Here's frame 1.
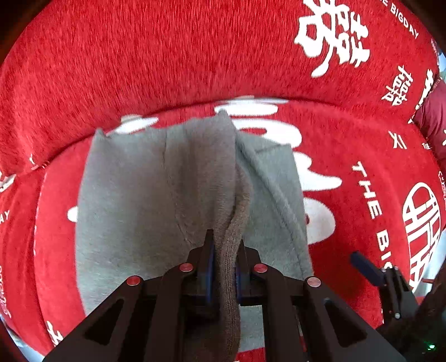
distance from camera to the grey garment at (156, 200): 15.9 centimeters
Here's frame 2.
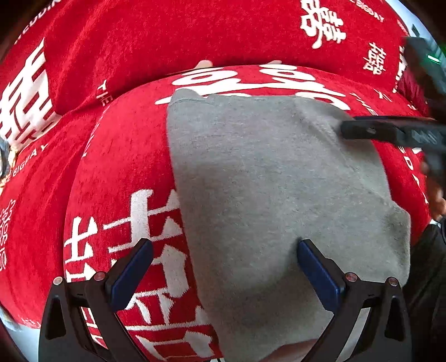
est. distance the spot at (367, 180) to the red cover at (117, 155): 29.2 centimeters
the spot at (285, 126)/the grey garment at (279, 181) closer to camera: The grey garment at (279, 181)
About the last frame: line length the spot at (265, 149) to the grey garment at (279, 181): 3.1 centimeters
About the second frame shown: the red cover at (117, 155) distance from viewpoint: 19.8 centimeters
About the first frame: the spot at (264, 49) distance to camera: 16.1 centimeters
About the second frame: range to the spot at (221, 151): 13.1 centimeters
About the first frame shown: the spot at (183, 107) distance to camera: 25.5 centimeters
